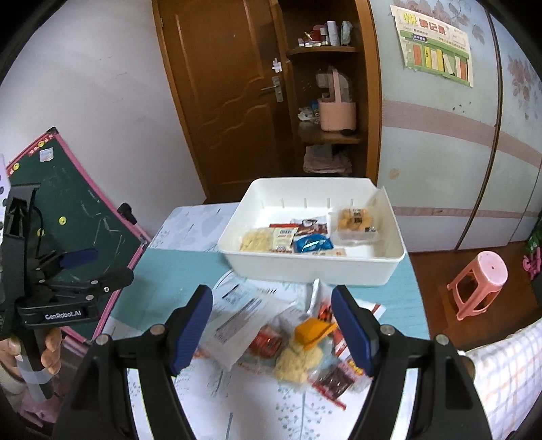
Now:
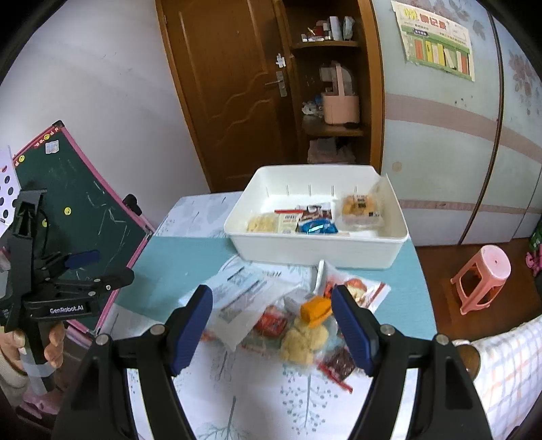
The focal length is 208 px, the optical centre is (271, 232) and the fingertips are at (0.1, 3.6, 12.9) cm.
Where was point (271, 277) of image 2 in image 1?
[265, 294]
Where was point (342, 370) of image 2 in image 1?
[336, 388]
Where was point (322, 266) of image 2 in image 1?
[317, 286]
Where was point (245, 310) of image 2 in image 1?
[240, 330]
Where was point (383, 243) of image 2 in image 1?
[379, 262]
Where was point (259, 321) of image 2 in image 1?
[254, 340]
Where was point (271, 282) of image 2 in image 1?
[266, 300]
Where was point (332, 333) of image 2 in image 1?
[326, 353]
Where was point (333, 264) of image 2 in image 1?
[327, 283]
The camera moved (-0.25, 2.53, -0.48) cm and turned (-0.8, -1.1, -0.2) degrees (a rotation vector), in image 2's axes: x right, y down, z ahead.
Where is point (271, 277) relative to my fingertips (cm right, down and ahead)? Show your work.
In image 1: (265, 294)
Lens distortion: too large to triangulate
Depth ≈ 35.6 cm
Right of the camera = (x − centre x) × depth ÷ focal length = (271 − 271) × 35.6 ÷ 208 = 0.0 cm
Down from the camera = (y − centre y) × depth ÷ focal length = (277 − 232) × 35.6 ÷ 208 = 7.7 cm
Offset = (right, down, depth) − fingertips = (0.0, 7.7, 35.6) − (0.1, 3.6, 12.9) = (-0.1, 4.1, 22.7) cm
Would closing now pinch that exact spot? no
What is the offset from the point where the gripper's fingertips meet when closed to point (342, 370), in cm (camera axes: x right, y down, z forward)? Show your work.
In image 1: (336, 388)
Lens distortion: too large to triangulate
Depth ≈ 21.0 cm
Right of the camera ≈ 9.1 cm
Down from the camera ≈ 17.6 cm
Offset = (right, down, depth) − fingertips = (9.1, 17.6, 21.0) − (0.1, 3.6, 12.9) = (9.0, 14.0, 8.1) cm
Would closing now pinch that exact spot? no
